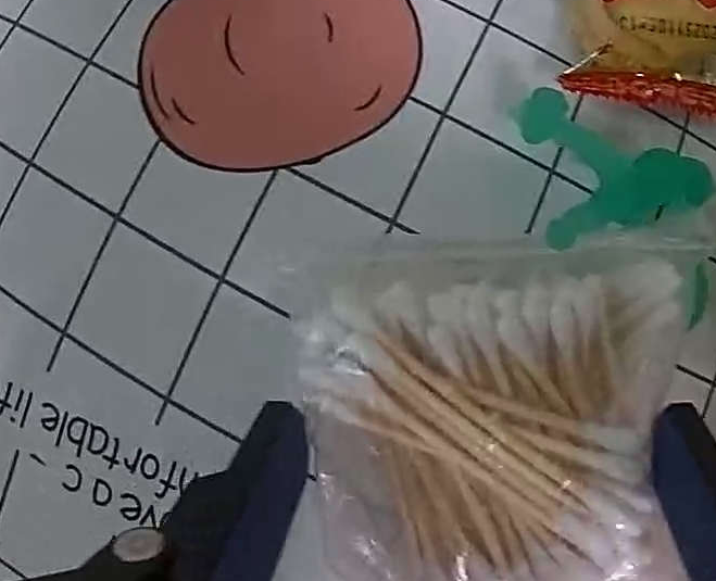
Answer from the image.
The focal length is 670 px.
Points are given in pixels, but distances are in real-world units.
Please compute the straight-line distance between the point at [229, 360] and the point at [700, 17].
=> 13.5 cm
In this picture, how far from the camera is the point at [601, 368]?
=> 11.4 cm
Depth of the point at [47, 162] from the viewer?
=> 15.0 cm
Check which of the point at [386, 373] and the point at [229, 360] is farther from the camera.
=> the point at [229, 360]
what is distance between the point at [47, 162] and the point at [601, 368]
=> 13.4 cm
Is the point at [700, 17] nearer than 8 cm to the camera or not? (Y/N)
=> N
